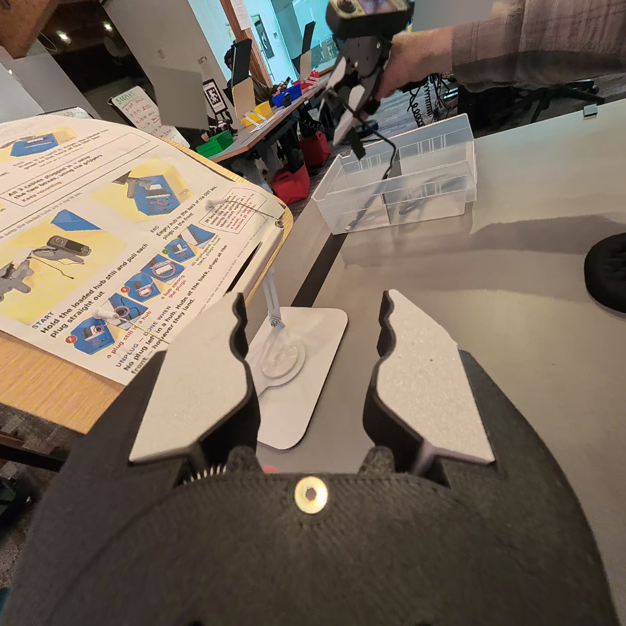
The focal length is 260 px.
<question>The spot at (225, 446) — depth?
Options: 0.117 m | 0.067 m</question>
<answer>0.067 m</answer>
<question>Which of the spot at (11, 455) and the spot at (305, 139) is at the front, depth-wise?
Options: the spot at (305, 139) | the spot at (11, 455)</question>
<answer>the spot at (11, 455)</answer>
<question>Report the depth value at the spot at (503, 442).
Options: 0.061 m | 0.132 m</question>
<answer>0.061 m</answer>
